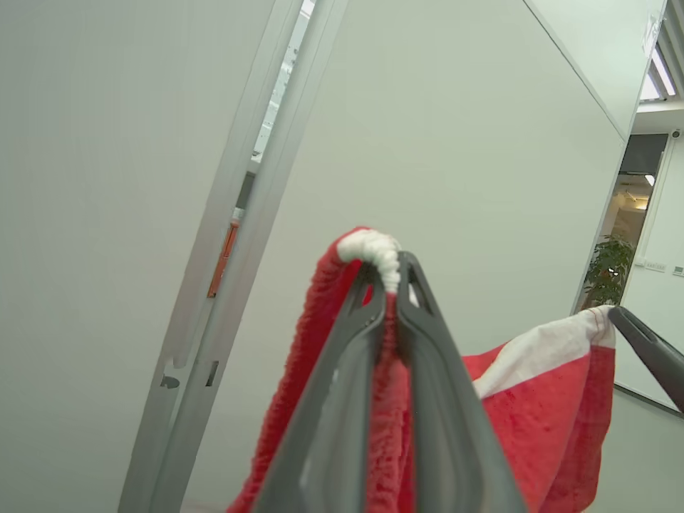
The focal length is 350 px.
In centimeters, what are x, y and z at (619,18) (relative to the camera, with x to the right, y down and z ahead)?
(67.5, -58.3, 73.7)

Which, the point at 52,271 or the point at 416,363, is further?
the point at 52,271

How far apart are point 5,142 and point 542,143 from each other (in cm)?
83.7

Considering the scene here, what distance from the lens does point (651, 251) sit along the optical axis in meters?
2.978

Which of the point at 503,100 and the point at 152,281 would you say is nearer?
the point at 152,281

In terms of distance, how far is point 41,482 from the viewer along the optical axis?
40.3 centimetres

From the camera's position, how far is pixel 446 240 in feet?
2.085

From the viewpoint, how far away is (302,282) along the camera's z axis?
516 mm

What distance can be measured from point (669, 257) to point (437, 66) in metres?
3.743

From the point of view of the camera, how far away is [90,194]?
1.212ft

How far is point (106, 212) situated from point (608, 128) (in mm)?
1071

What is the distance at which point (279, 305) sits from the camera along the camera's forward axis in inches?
19.94

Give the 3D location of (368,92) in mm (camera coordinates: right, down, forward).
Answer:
(39, -237, 492)

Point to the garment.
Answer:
(550,400)

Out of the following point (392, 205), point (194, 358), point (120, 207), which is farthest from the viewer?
point (392, 205)

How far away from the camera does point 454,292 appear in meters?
0.679

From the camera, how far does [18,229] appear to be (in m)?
0.347

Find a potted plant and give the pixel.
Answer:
(607, 273)

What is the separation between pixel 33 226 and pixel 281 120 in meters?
0.280
